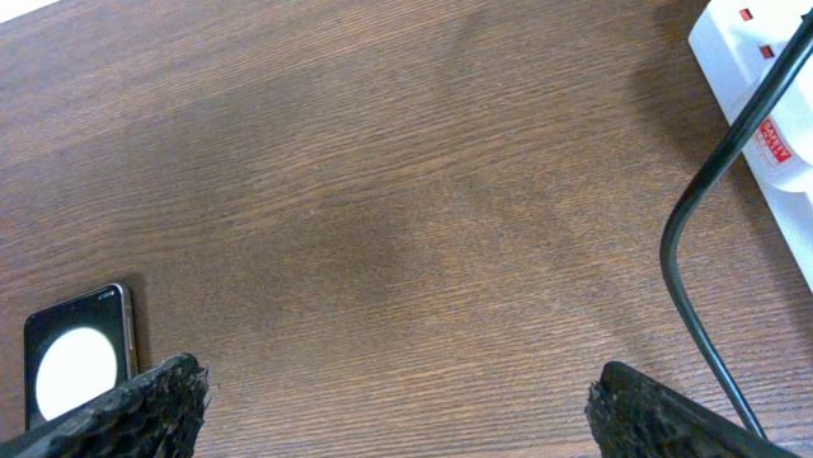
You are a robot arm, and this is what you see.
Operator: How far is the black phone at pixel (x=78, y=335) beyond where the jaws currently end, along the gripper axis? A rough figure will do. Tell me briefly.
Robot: Approx. 123 millimetres.
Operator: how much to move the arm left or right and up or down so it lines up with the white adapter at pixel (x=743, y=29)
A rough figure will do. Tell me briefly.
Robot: Adjust 160 millimetres to the right and 76 millimetres up.
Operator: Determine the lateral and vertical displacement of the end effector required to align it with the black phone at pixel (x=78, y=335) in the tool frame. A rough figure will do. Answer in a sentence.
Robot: Move the gripper 195 millimetres to the left and 89 millimetres down.
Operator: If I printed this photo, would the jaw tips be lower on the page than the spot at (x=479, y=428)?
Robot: No.
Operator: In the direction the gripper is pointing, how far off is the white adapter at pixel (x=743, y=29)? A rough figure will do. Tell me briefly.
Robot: About 143 millimetres.
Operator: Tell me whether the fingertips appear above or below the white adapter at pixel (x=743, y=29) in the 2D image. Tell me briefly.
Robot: The fingertips appear below the white adapter at pixel (x=743, y=29) in the 2D image.
